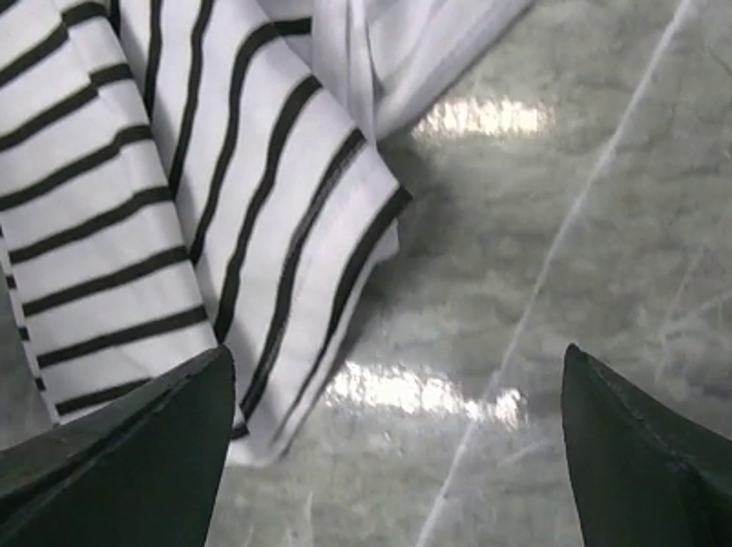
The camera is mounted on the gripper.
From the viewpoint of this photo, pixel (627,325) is 18.7 cm away.
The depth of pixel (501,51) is 19.5 cm.
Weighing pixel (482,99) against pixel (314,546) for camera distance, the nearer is pixel (482,99).
